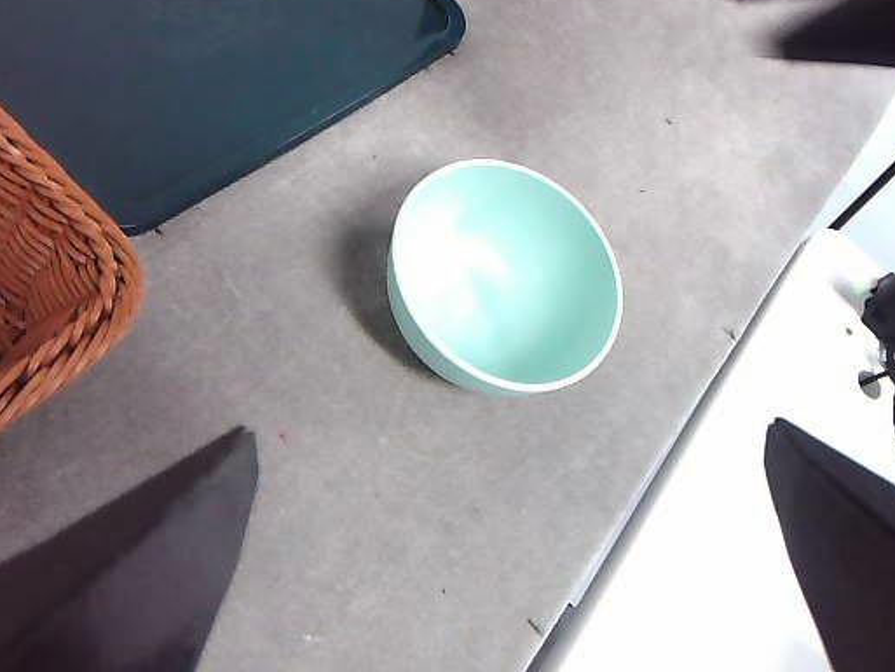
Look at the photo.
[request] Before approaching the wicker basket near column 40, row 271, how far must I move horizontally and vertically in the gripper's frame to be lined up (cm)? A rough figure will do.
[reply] Left: 18 cm and down: 4 cm
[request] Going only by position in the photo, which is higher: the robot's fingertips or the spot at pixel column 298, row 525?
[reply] The robot's fingertips
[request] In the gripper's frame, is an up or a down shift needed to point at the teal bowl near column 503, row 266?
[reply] Down
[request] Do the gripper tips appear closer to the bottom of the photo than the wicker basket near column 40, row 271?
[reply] Yes
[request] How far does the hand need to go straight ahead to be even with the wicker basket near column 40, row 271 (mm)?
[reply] About 175 mm
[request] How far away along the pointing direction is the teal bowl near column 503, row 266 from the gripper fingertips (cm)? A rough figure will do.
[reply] About 30 cm
